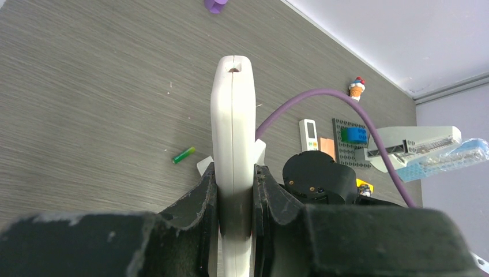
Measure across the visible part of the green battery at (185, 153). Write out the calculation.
Physical size ≈ 4.3 cm
Endpoints: (172, 161), (195, 148)
Size in the image = √((195 − 172)² + (161 − 148)²) = 26 px
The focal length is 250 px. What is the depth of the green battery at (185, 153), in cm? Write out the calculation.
Distance from the camera = focal length × physical size / size in the image = 250 × 4.3 / 26 = 41.3 cm
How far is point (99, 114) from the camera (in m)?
0.373
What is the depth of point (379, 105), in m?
0.801
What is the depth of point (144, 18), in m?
0.446
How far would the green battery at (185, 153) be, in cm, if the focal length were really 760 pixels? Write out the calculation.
Distance from the camera = focal length × physical size / size in the image = 760 × 4.3 / 26 = 125.7 cm
